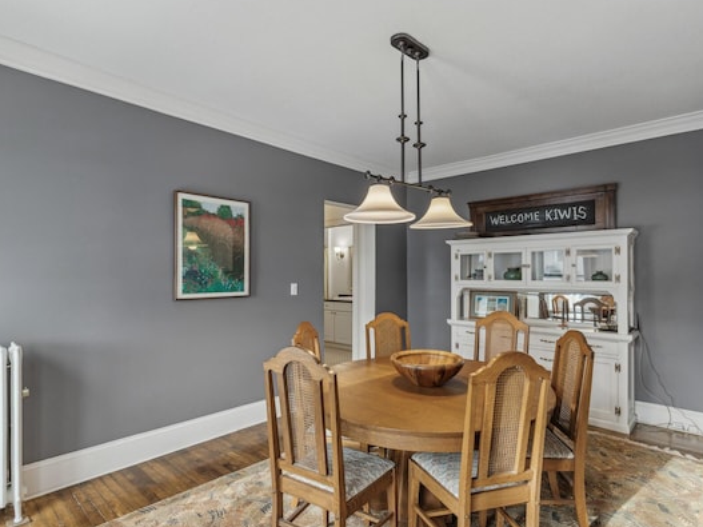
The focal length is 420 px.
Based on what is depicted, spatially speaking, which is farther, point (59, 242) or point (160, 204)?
point (160, 204)

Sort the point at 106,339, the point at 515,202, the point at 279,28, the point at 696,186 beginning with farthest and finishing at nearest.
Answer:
the point at 515,202
the point at 696,186
the point at 106,339
the point at 279,28

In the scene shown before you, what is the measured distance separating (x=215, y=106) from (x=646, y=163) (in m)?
3.64

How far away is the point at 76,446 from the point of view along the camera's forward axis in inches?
105

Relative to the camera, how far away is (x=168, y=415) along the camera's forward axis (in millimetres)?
3123

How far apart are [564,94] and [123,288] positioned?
3.36 m

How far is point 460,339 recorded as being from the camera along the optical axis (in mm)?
4346

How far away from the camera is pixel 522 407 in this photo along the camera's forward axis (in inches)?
63.2

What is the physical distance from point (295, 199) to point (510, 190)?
7.45 feet

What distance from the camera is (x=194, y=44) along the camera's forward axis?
2.40 metres

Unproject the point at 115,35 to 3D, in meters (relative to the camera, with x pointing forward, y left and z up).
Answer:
(2.32, 1.28, 1.24)

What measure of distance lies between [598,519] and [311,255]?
2.95m

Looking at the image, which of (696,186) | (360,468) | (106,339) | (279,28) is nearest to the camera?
(360,468)

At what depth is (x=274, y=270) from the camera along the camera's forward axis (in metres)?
3.83

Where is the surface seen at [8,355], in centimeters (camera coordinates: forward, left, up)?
(225, 180, -48)

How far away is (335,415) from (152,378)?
195 cm

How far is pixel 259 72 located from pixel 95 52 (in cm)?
94

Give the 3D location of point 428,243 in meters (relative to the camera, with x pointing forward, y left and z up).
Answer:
(5.12, -0.94, 0.24)

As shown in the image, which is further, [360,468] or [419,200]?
[419,200]

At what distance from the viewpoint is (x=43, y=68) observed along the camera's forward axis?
2.52 metres

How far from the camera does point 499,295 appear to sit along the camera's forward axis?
431 centimetres

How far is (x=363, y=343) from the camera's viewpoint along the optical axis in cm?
501
